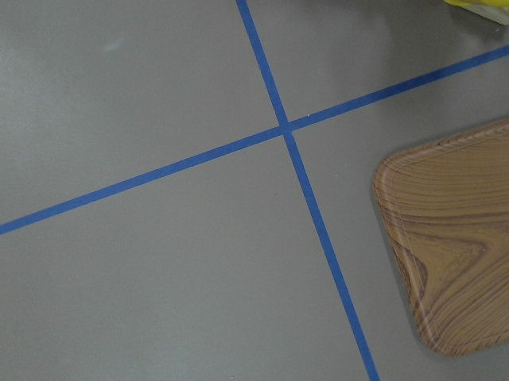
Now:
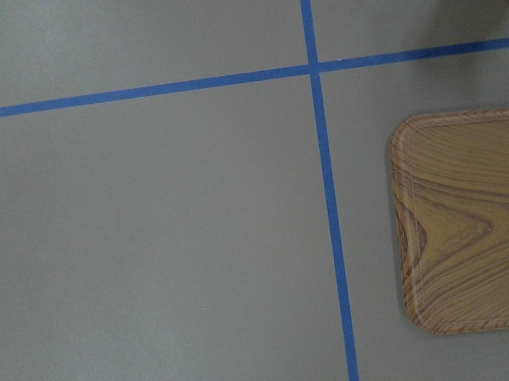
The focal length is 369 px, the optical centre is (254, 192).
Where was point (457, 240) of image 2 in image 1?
[456, 266]
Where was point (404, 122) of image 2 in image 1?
[382, 164]
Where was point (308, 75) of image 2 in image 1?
[281, 136]
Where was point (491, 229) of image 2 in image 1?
[485, 249]
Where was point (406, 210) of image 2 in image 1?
[402, 248]
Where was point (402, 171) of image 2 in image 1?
[390, 211]
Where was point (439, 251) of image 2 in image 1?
[441, 280]
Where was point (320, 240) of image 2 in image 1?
[327, 291]
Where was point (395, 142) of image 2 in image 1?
[378, 185]
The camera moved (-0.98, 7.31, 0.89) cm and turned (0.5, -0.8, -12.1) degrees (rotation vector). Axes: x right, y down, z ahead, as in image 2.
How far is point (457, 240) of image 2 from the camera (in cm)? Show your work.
Match in image 1: (456, 266)
Lens distortion: small
Without the rotation = (456, 266) rotated by (-0.5, 0.8, 12.1) degrees = (443, 312)
Shift in y = 312 − 240 = 72 px
Pixels from centre = 312 − 192 = 120 px
Depth = (focal length × move down − pixels from centre × move ahead) ÷ shift = (369 × 7.31 − 120 × 0.89) ÷ 72 = (2697.39 − 106.8) ÷ 72 = 2590.59 ÷ 72 = 36.0 cm
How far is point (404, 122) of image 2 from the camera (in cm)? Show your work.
Match in image 1: (382, 164)
Lens distortion: small
Without the rotation = (382, 164) rotated by (-0.5, 0.8, 12.1) degrees = (390, 195)
Shift in y = 195 − 122 = 73 px
Pixels from centre = 195 − 192 = 3 px
Depth = (focal length × move down − pixels from centre × move ahead) ÷ shift = (369 × 7.31 − 3 × 0.89) ÷ 73 = (2697.39 − 2.67) ÷ 73 = 2694.72 ÷ 73 = 36.9 cm
